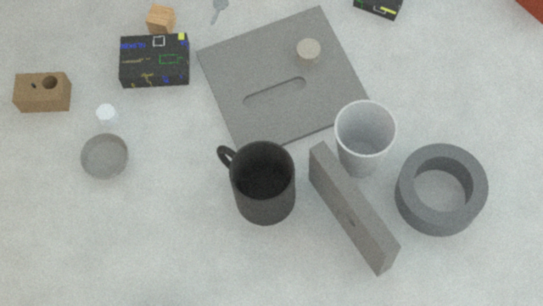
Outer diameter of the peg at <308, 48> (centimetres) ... 3
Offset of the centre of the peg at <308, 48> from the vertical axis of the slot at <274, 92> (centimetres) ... 8
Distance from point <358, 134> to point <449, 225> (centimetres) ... 18
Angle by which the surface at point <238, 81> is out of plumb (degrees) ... 90
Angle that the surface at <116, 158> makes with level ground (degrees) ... 0
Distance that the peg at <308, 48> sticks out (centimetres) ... 2
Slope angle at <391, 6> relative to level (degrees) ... 0
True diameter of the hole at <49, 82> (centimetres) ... 2
